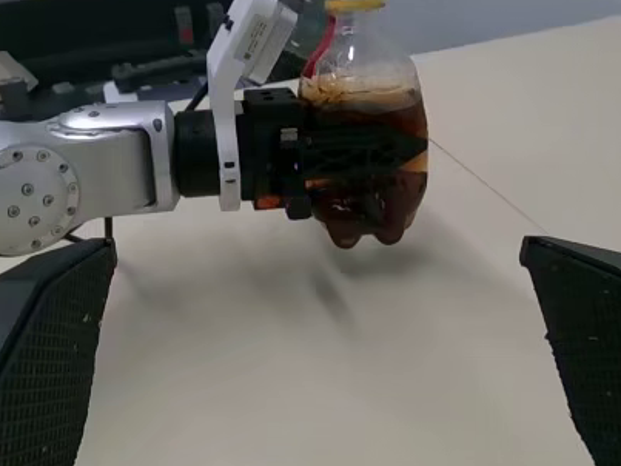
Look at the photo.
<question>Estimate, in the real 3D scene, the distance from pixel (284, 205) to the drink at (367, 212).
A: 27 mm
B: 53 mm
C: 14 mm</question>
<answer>B</answer>
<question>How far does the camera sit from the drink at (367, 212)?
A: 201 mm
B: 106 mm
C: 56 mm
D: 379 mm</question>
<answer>D</answer>
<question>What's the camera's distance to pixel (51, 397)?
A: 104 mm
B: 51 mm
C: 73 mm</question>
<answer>C</answer>
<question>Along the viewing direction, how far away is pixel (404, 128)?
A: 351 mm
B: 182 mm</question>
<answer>A</answer>
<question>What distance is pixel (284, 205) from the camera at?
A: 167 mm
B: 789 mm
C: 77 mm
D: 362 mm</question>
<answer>D</answer>
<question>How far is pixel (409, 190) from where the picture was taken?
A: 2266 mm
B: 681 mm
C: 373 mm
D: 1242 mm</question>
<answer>C</answer>
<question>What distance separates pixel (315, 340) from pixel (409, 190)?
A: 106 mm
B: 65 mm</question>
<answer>A</answer>
